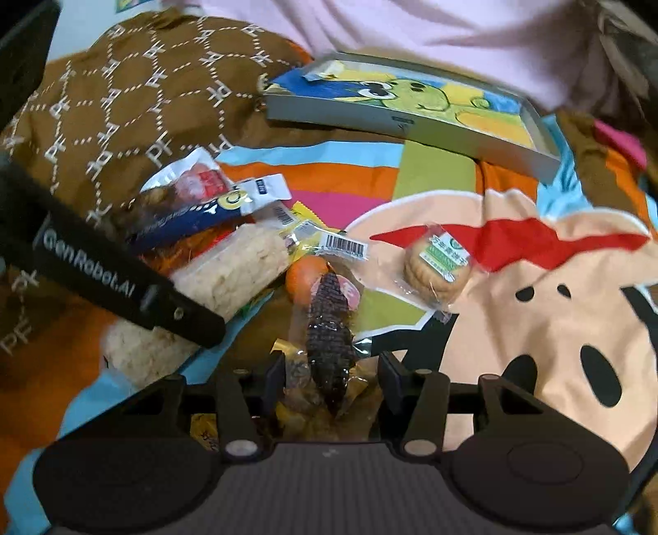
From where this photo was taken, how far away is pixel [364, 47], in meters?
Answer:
The camera is 0.405 meters from pixel [364, 47].
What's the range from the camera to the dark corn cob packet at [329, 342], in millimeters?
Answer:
That's 144 millimeters.
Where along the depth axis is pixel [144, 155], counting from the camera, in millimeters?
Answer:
The depth is 254 millimeters.
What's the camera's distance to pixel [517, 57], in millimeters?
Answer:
Maybe 354 millimeters.
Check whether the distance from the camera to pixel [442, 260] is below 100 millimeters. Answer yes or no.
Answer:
no
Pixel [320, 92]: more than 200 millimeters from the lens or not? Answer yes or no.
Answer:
yes
